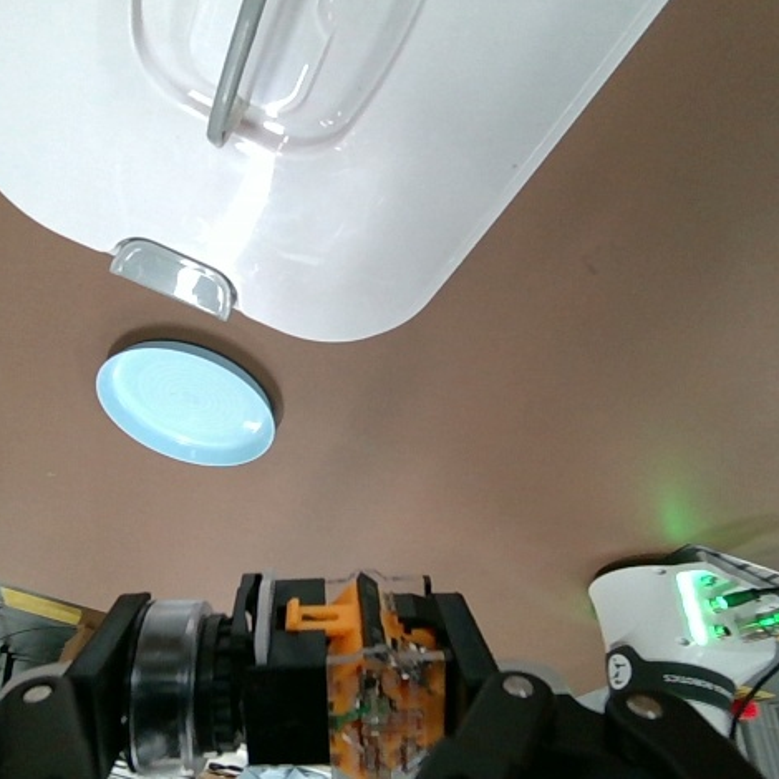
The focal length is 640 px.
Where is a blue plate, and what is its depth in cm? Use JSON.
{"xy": [181, 398], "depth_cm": 64.8}
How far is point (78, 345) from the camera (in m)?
0.622
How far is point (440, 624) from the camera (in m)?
0.140
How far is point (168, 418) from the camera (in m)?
0.681
